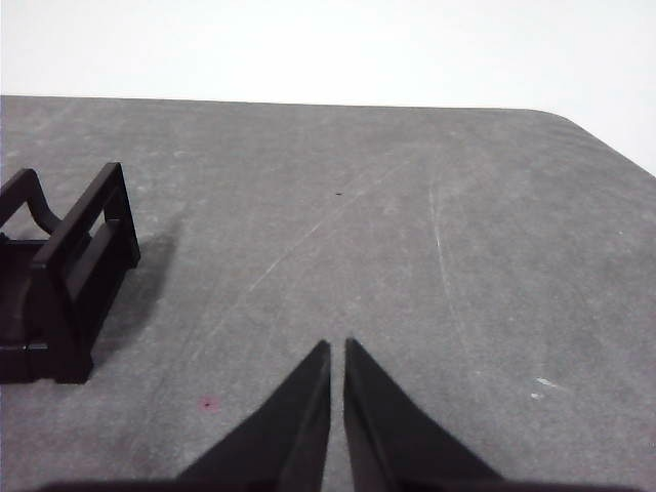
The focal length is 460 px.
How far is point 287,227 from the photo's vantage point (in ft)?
1.311

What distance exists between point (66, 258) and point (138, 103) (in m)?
0.485

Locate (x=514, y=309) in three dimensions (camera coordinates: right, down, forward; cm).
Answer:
(12.5, 4.5, 32.6)

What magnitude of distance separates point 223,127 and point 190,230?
0.248 metres

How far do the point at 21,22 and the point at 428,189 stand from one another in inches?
22.37

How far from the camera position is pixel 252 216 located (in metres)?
0.411

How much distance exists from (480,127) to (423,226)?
307 millimetres

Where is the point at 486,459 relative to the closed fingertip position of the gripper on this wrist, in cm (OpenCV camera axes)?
(7.3, 7.6, 10.5)

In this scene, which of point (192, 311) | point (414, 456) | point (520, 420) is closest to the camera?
point (414, 456)

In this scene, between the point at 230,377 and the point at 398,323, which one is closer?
the point at 230,377

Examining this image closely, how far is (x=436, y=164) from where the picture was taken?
0.534 m

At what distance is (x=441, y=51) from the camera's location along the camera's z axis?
65.6cm

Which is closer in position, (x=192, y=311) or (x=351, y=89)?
(x=192, y=311)

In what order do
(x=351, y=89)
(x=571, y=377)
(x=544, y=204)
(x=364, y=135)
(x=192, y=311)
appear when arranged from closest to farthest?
(x=571, y=377)
(x=192, y=311)
(x=544, y=204)
(x=364, y=135)
(x=351, y=89)

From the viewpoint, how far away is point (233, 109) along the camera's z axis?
658 millimetres

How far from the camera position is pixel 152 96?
665mm

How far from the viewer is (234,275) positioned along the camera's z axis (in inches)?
13.38

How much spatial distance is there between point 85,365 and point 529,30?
2.210 ft

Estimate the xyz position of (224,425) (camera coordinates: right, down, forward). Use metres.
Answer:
(-0.056, 0.092, 0.236)

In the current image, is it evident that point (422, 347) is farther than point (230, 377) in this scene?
Yes

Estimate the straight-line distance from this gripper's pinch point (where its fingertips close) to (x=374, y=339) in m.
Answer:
0.174

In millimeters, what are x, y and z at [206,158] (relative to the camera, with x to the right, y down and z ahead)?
(-143, -95, 511)

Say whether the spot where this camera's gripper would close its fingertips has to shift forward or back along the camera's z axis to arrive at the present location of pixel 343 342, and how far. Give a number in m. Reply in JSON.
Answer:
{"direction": "forward", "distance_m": 0.166}

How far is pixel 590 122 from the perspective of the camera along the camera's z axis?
2.383 feet

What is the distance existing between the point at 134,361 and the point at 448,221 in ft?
0.925

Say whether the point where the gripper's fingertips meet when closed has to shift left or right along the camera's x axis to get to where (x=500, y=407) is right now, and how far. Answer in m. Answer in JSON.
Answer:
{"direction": "right", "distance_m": 0.089}

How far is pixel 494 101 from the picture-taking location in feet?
2.301
